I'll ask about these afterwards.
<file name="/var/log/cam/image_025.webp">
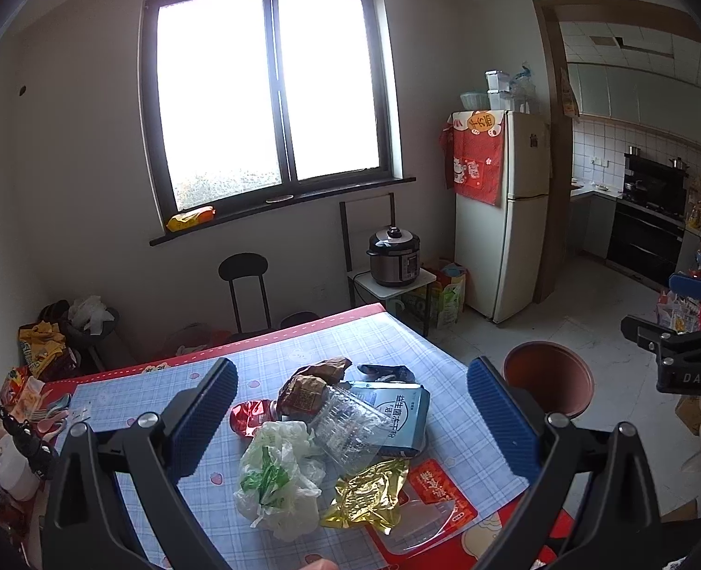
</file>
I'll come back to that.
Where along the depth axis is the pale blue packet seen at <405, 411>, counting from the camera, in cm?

It's about 43.1 centimeters away.

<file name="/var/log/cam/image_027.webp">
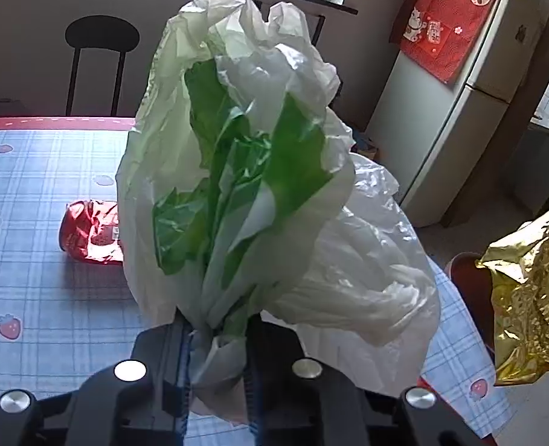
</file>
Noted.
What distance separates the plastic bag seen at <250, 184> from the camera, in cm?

Approximately 8.3 centimeters.

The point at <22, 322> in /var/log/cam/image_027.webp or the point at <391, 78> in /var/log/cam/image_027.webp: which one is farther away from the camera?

It would be the point at <391, 78> in /var/log/cam/image_027.webp.

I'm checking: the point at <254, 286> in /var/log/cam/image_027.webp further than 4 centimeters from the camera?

Yes

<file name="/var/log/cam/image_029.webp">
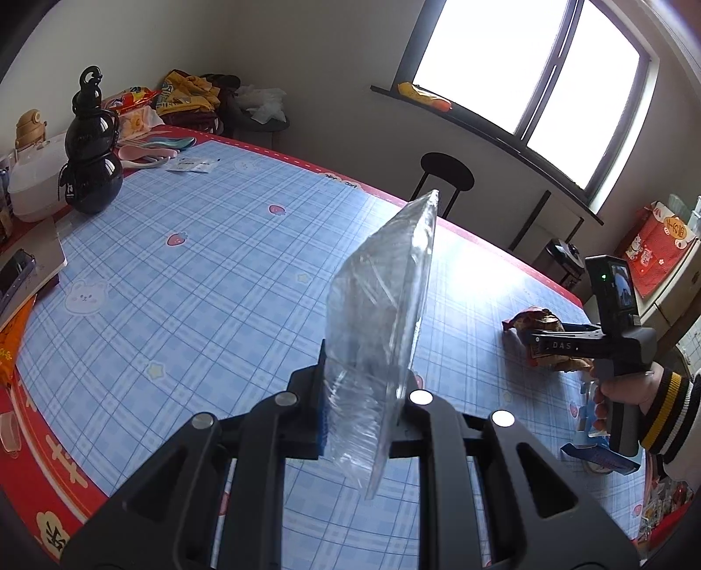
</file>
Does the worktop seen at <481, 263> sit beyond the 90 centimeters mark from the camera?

No

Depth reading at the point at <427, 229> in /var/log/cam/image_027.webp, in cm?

It's about 209.2 centimeters away.

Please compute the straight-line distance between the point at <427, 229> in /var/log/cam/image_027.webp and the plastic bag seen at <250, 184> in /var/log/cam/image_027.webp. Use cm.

Roughly 221.1 centimeters in a straight line.

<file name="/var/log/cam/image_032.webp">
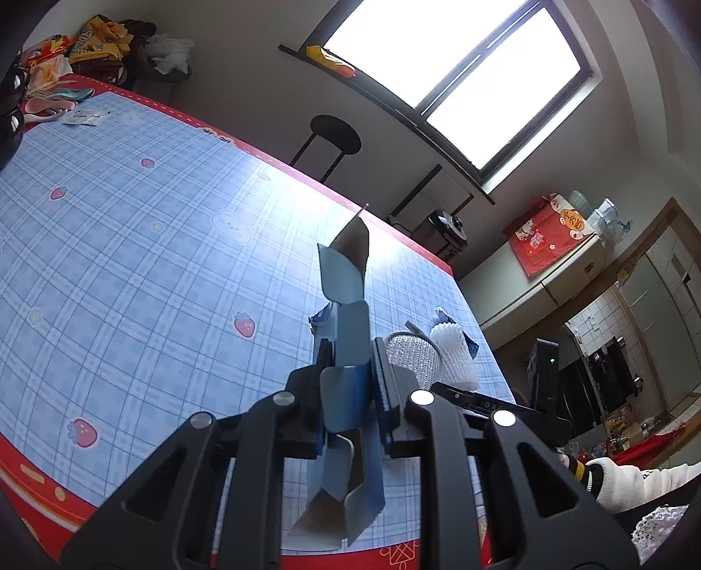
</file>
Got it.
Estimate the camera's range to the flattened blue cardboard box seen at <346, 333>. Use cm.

10.0 centimeters or so.

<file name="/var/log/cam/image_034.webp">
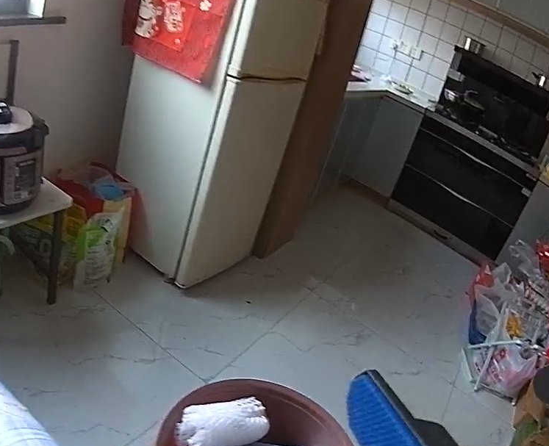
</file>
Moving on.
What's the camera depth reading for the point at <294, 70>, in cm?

It's about 162.5 centimeters away.

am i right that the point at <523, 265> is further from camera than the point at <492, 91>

No

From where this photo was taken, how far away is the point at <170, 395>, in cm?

That's 132.1 centimeters.

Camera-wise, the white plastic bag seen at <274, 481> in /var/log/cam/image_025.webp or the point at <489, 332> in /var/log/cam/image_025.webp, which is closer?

It's the white plastic bag seen at <274, 481> in /var/log/cam/image_025.webp.

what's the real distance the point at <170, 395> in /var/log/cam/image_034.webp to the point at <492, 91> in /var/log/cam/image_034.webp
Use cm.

Roughly 302.9 centimeters in a straight line.

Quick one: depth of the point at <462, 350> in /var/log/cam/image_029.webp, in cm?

Estimated at 30.5 centimeters.

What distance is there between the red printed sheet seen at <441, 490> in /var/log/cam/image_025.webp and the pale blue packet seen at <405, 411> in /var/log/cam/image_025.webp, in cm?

About 14.8 centimeters.

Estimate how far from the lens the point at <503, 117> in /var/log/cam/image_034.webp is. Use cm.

Approximately 302.6 centimeters.

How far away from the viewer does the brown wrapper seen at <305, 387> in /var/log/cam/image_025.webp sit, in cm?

Roughly 50.6 centimeters from the viewpoint.

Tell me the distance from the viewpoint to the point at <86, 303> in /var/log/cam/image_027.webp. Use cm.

Around 33.8 centimeters.

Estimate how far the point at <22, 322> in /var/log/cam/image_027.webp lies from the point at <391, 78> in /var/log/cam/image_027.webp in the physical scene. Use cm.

Straight line: 190.3 centimeters.

